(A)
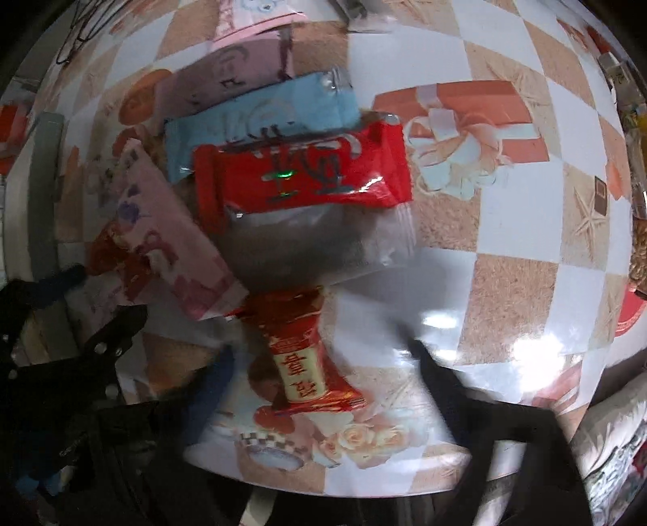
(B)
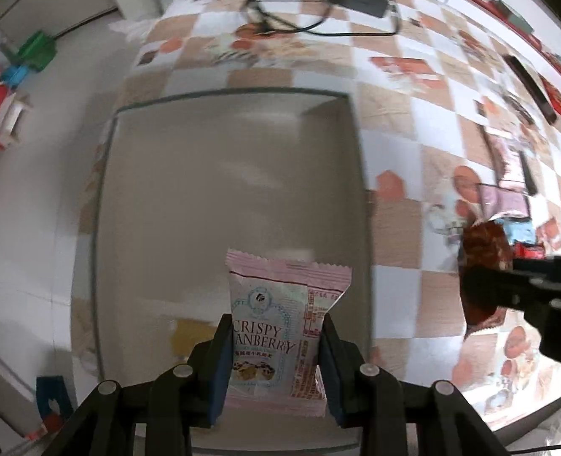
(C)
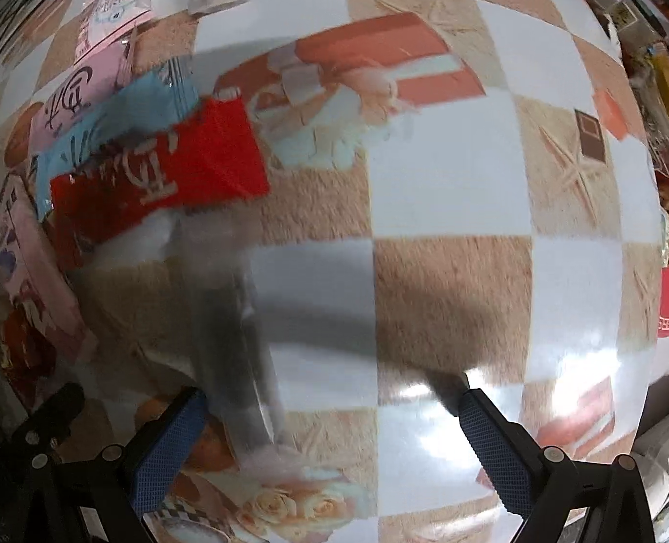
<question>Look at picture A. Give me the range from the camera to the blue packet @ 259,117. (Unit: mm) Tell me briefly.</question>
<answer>That's 83 mm.</answer>
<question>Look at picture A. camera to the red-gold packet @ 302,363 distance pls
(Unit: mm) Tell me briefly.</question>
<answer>That's 91 mm.</answer>
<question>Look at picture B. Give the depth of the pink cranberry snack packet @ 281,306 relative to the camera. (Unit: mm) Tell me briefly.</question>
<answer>104 mm from the camera.</answer>
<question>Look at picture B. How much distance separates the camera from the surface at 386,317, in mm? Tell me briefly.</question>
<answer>That's 187 mm.</answer>
